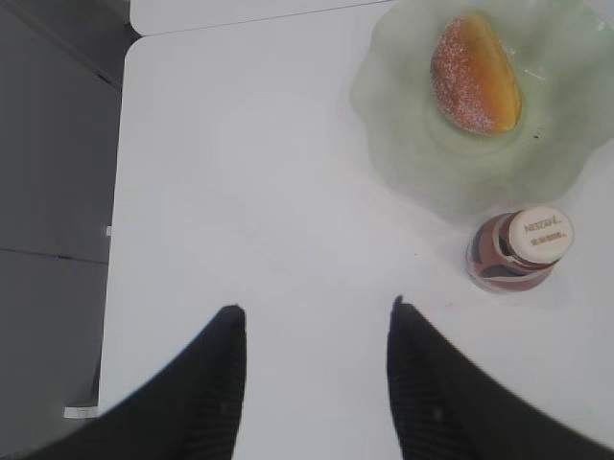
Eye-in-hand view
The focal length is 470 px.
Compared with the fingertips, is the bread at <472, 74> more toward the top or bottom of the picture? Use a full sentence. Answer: The bread at <472, 74> is nearer the top of the picture than the fingertips.
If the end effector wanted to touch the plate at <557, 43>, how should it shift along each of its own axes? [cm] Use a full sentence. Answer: Move the gripper 21.3 cm to the right, 6.3 cm up and 34.0 cm forward.
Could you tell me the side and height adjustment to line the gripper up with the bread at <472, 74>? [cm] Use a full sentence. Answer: In its own frame, the gripper should go toward the bread at <472, 74> by 13.2 cm to the right and 4.0 cm up.
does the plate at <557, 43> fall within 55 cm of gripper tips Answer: yep
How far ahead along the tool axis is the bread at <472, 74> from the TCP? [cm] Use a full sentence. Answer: The fingertips would draw level with the bread at <472, 74> after a forward move of 31.0 cm.
